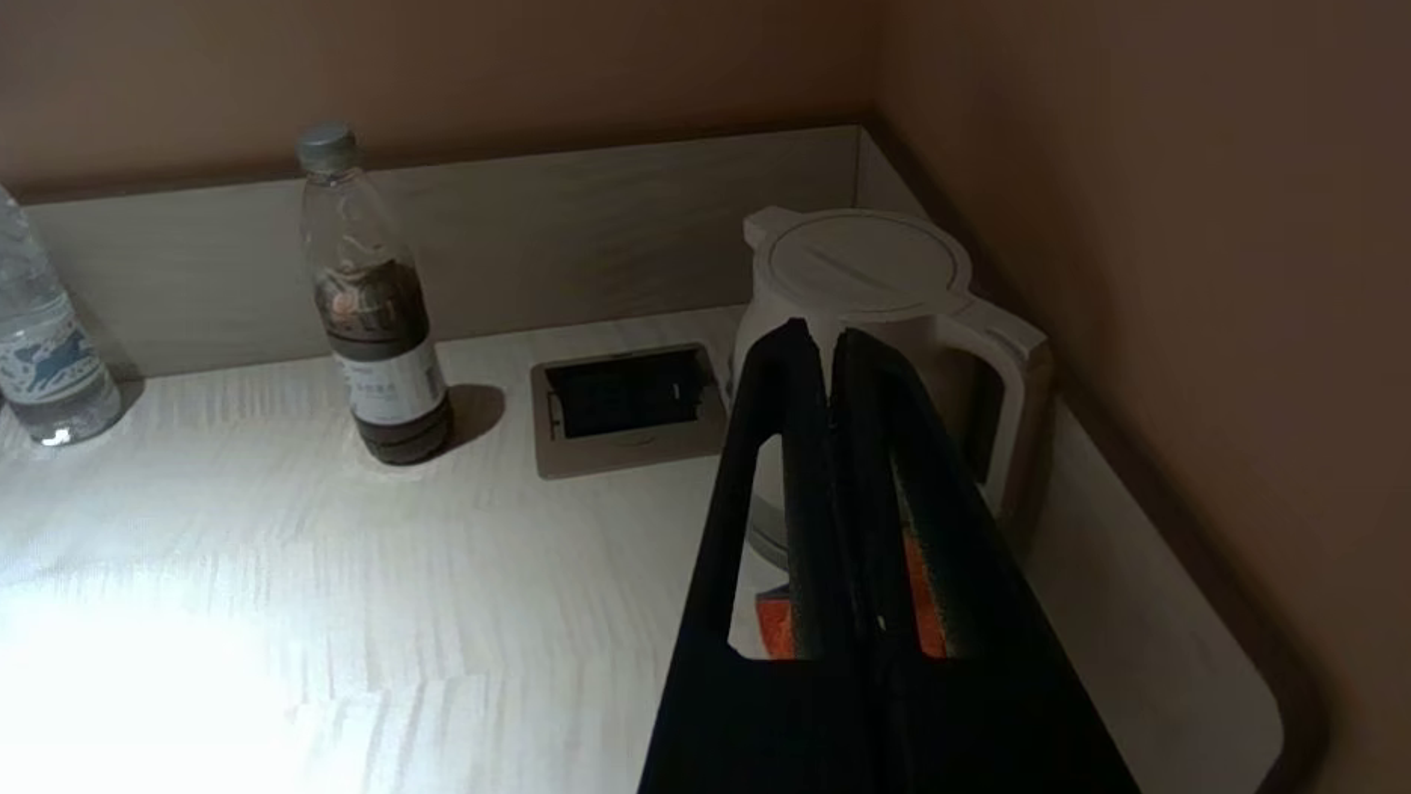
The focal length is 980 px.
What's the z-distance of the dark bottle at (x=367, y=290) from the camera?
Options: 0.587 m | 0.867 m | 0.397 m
0.587 m

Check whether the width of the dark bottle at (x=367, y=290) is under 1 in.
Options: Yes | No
No

